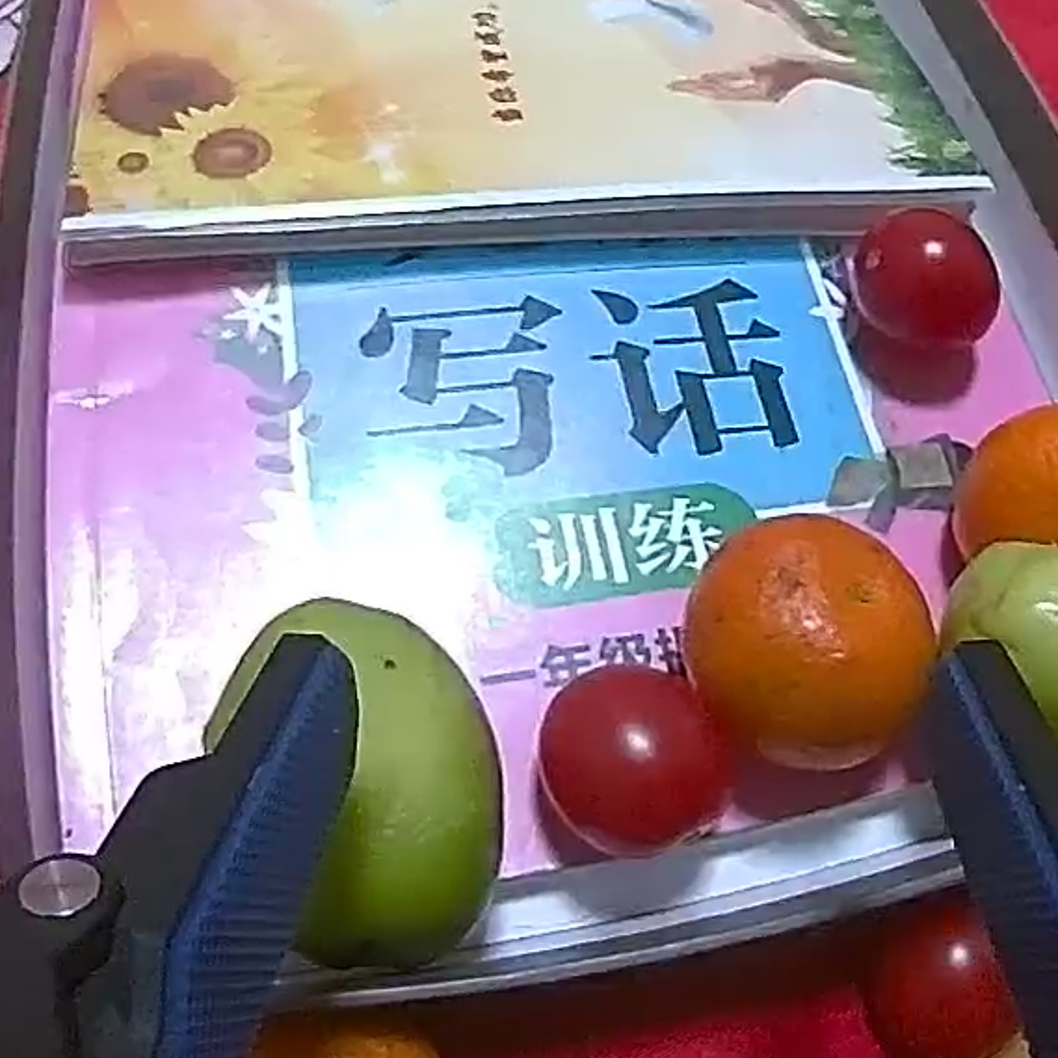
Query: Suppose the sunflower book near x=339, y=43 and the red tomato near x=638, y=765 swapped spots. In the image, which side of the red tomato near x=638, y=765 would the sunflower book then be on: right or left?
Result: right
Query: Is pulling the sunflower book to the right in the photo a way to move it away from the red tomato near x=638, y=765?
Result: no
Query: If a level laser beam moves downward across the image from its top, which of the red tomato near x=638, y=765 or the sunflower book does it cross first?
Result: the sunflower book
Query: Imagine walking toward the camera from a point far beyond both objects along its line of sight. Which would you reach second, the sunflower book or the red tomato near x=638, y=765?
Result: the red tomato
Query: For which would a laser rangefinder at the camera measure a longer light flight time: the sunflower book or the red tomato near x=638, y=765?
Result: the sunflower book
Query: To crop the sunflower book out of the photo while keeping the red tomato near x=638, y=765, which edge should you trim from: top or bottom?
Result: top
